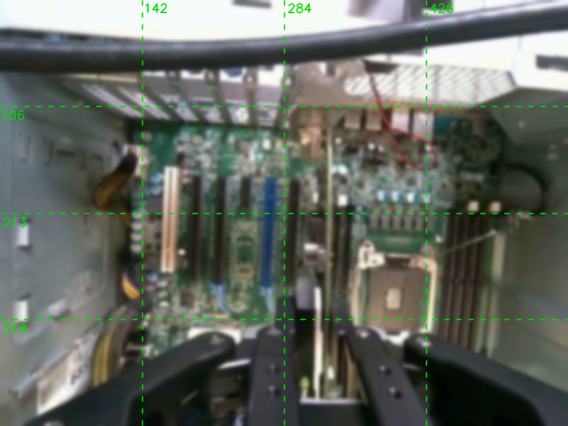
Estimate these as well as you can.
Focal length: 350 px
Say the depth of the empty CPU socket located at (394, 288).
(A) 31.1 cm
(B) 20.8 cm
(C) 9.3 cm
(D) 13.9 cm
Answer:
(A) 31.1 cm
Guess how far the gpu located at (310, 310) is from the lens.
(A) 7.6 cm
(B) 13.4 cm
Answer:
(B) 13.4 cm
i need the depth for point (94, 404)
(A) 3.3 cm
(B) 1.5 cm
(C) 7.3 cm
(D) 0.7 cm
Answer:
(C) 7.3 cm
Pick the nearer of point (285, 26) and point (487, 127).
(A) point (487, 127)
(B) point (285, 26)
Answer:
(B) point (285, 26)
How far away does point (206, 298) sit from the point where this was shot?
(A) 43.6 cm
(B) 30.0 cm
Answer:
(B) 30.0 cm
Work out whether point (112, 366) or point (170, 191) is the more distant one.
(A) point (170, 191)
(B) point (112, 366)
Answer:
(A) point (170, 191)
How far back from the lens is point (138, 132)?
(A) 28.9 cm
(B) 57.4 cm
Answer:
(A) 28.9 cm
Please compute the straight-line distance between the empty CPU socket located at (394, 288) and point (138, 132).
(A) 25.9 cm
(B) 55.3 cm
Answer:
(A) 25.9 cm
